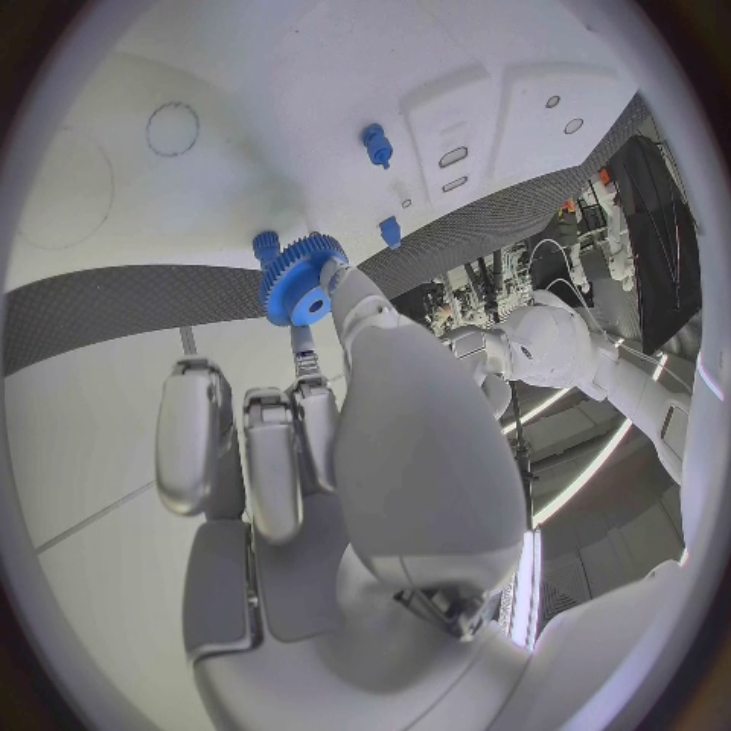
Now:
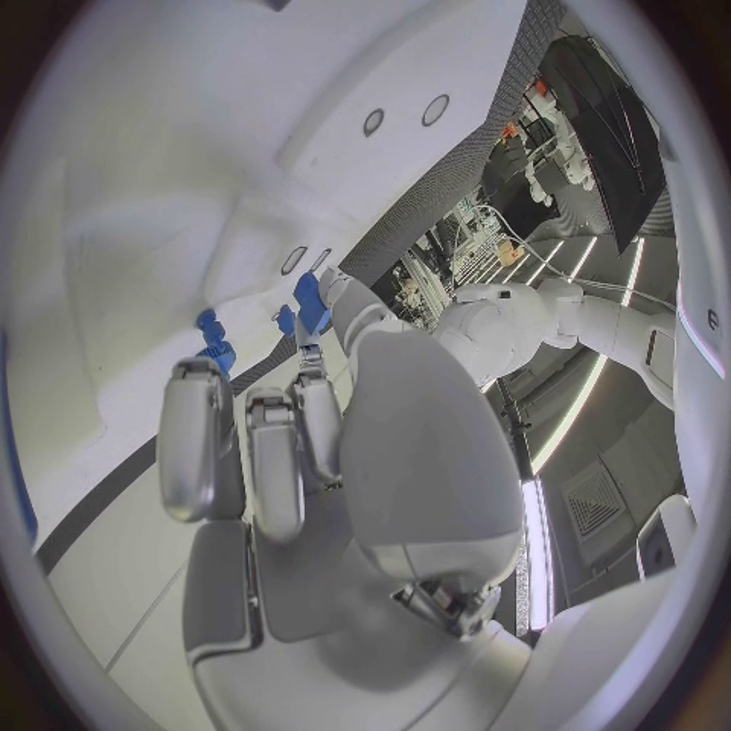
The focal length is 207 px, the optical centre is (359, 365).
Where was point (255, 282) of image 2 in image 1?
[427, 144]
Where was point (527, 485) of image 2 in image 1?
[526, 534]
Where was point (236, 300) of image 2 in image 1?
[404, 146]
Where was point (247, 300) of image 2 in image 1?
[404, 160]
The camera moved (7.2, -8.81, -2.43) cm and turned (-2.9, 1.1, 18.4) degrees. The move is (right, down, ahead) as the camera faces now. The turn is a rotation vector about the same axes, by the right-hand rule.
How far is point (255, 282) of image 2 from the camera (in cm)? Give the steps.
Same point in image 1: (427, 144)
Lens distortion: too large to triangulate
Depth by eye: about 12.3 cm
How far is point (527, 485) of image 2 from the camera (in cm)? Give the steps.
Same point in image 1: (526, 534)
Lens distortion: too large to triangulate
Depth by eye: about 47.6 cm
